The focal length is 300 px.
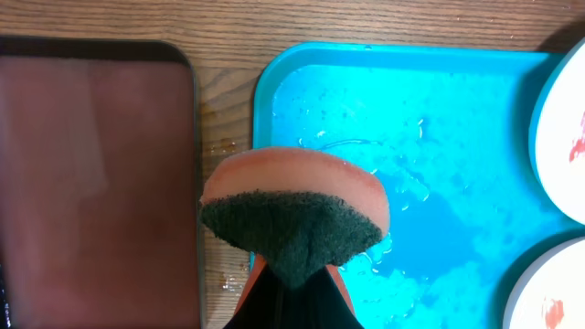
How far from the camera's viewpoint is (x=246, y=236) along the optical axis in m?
0.073

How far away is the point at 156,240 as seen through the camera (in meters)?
0.261

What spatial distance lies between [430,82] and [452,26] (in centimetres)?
4.9

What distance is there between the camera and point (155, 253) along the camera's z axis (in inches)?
10.34

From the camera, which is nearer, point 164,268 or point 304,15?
point 304,15

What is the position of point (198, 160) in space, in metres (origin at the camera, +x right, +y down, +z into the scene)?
(-0.080, -0.004, 0.251)

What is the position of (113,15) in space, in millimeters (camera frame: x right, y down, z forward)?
(-142, -118, 231)

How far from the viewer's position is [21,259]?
257mm

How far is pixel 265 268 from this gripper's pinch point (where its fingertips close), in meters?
0.016

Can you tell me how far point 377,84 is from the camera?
0.806ft

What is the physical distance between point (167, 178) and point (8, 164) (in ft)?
0.426

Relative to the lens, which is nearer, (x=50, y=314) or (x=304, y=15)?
(x=304, y=15)

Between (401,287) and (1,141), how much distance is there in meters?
0.368

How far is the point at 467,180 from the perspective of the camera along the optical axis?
263mm

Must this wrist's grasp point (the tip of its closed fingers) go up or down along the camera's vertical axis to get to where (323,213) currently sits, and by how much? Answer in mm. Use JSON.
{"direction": "up", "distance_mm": 23}

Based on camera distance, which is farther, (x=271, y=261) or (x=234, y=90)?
(x=234, y=90)

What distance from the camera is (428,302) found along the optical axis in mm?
282

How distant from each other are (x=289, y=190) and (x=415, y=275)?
257mm

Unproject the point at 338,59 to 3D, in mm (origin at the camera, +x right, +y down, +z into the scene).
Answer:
(36, -84, 237)

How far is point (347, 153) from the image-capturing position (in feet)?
0.835

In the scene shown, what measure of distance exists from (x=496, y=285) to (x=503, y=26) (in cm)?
23.4

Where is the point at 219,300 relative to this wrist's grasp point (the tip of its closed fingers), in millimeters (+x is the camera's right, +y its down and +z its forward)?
(-68, 92, 181)

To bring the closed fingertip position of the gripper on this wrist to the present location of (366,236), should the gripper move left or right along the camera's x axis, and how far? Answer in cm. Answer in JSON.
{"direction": "right", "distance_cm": 1.9}

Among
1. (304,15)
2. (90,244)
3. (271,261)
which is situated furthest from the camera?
(90,244)

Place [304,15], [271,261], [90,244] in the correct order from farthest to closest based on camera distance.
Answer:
1. [90,244]
2. [304,15]
3. [271,261]

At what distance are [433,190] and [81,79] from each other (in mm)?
309

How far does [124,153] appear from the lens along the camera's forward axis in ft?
0.811
